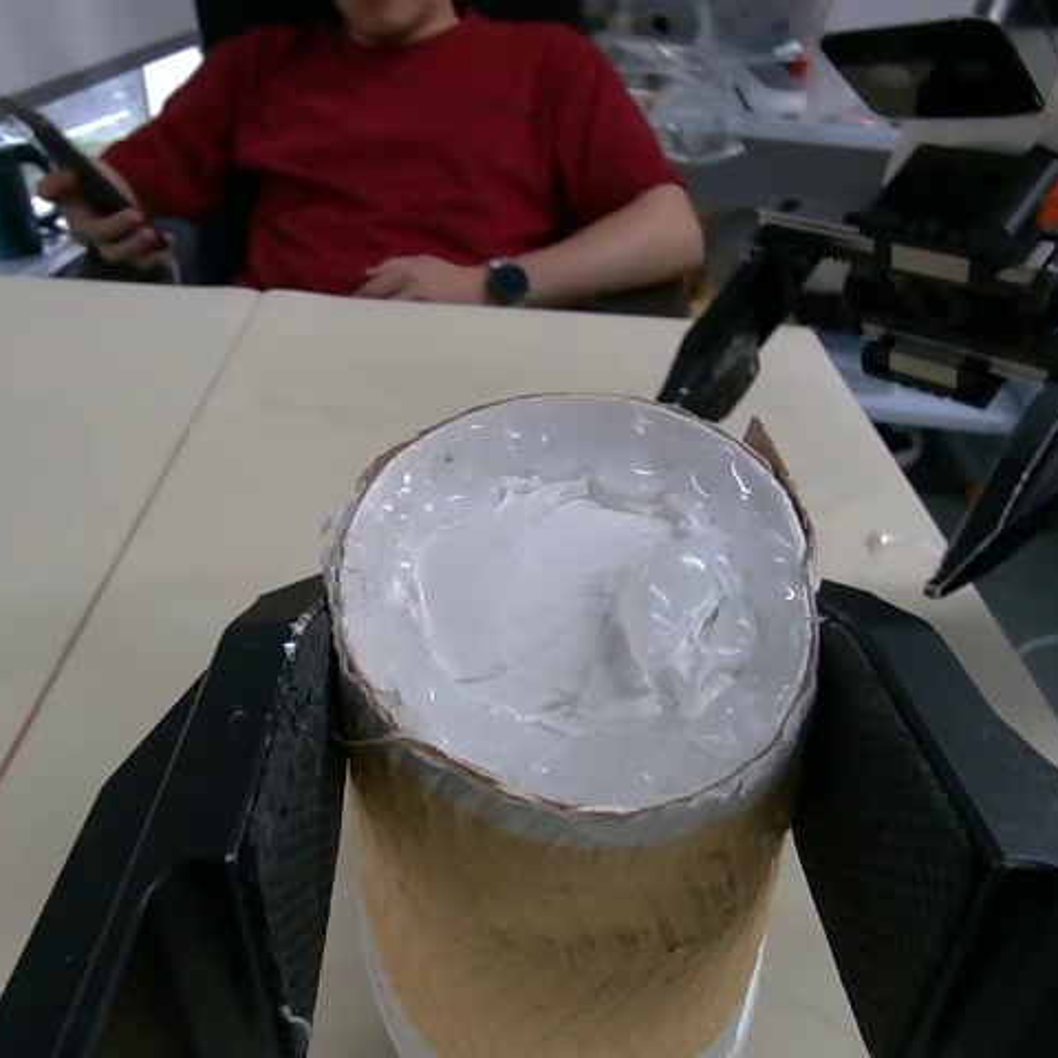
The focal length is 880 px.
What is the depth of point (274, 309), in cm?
57.9
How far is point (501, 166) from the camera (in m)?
0.87
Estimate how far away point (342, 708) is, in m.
0.09
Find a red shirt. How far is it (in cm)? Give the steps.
Location: (417, 146)
Endpoints: (123, 172), (653, 138)
Apparent size = √((653 − 123)² + (172 − 138)²) = 531 px
True size ≈ 55.4 cm
Depth = focal length × true size ÷ apparent size = 880 × 55.4 ÷ 531 = 91.8 cm
